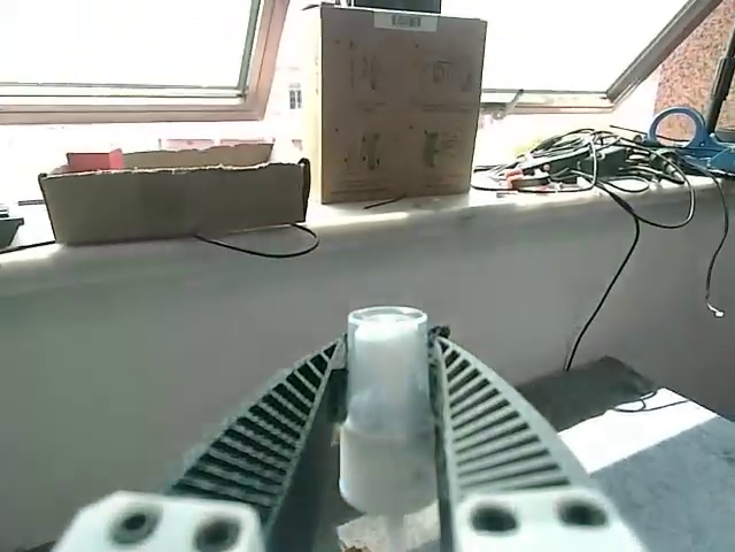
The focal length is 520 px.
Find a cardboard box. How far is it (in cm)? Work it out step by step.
Pixel: (394, 77)
Endpoints: (304, 103), (478, 103)
Span in the image = 478 - 304 = 174 px
Actual span ≈ 18.5 cm
Distance = focal length · actual span / span in the image = 520 · 18.5 / 174 = 55.3 cm
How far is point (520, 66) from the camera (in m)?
1.014
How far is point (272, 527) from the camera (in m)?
0.080
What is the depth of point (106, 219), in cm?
36.0
